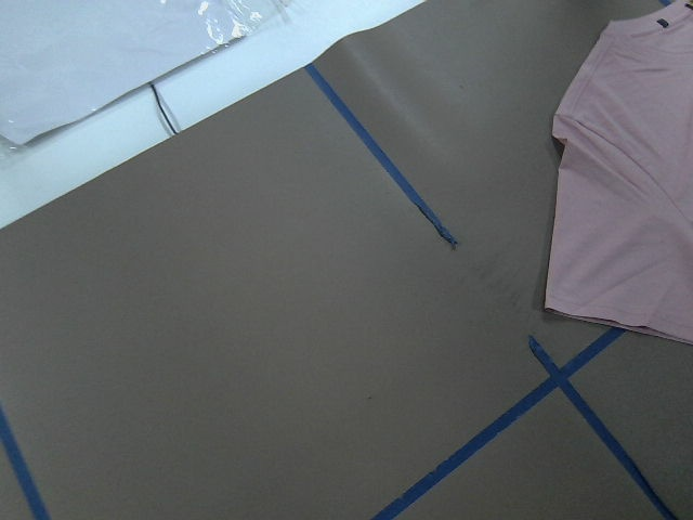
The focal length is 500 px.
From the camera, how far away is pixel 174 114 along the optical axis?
50.5cm

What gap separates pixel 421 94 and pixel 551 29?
169 mm

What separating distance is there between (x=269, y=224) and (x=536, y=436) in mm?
287

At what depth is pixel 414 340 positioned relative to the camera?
426mm

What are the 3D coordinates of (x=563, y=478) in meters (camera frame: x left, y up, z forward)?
(-0.170, -0.169, 0.395)

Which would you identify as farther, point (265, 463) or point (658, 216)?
point (658, 216)

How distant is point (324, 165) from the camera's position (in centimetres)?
47.6

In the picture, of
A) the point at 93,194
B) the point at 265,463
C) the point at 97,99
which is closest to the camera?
the point at 265,463

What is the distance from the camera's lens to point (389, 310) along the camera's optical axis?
1.424 feet

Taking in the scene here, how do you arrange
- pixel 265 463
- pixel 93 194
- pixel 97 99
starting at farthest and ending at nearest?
pixel 97 99 > pixel 93 194 > pixel 265 463

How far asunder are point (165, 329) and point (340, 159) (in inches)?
8.65

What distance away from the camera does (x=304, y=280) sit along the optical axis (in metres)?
0.440

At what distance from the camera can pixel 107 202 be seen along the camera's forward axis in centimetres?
45.4

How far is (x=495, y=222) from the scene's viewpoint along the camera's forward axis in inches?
18.29

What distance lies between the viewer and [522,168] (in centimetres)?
48.4

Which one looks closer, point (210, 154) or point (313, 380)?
point (313, 380)

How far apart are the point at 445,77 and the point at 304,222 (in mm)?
214

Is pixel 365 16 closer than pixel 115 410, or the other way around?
pixel 115 410

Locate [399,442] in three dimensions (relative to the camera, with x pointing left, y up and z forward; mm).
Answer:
(-41, -142, 399)

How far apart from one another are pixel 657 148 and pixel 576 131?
82mm

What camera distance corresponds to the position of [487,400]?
0.412 metres

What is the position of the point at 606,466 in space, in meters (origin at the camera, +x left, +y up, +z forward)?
(-0.206, -0.162, 0.399)

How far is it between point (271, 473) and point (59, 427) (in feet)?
0.558
